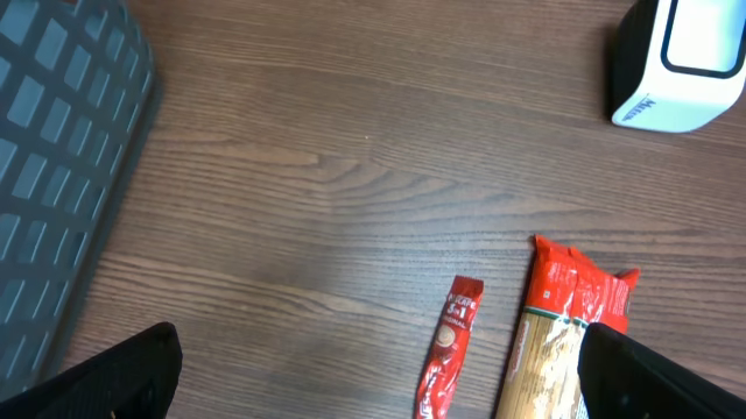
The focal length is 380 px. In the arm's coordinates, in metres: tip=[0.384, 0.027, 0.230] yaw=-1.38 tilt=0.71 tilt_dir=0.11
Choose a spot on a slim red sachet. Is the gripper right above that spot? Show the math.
Slim red sachet: pixel (449, 347)
Spot straight below the gripper: (355, 317)
Offset right in the image ≈ 0.077 m
Offset up in the image ≈ -0.022 m
Image right, in the arm's axes = (cos(yaw), sin(yaw)) = (cos(-1.38), sin(-1.38)) = (0.190, -0.982)
Image up, in the arm's axes = (-sin(yaw), cos(yaw)) = (0.982, 0.190)
Move = offset right · image right + offset up · image up = 0.077 · (0.190, -0.982) + (-0.022) · (0.982, 0.190) = (-0.007, -0.080) m
New position = tip + move = (0.384, 0.027) + (-0.007, -0.080) = (0.377, -0.053) m
Distance to move = √((-0.007)² + (-0.080)²) = 0.080 m
Lined up (within 0.02 m)? 0.080 ≥ 0.02, so no
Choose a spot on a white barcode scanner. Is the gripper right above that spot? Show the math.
White barcode scanner: pixel (683, 64)
Spot straight below the gripper: (355, 317)
Offset right in the image ≈ 0.275 m
Offset up in the image ≈ 0.213 m
Image right, in the arm's axes = (cos(yaw), sin(yaw)) = (cos(-1.38), sin(-1.38)) = (0.190, -0.982)
Image up, in the arm's axes = (-sin(yaw), cos(yaw)) = (0.982, 0.190)
Move = offset right · image right + offset up · image up = 0.275 · (0.190, -0.982) + 0.213 · (0.982, 0.190) = (0.261, -0.230) m
New position = tip + move = (0.384, 0.027) + (0.261, -0.230) = (0.645, -0.203) m
Distance to move = √(0.261² + (-0.230)²) = 0.348 m
Lined up (within 0.02 m)? 0.348 ≥ 0.02, so no
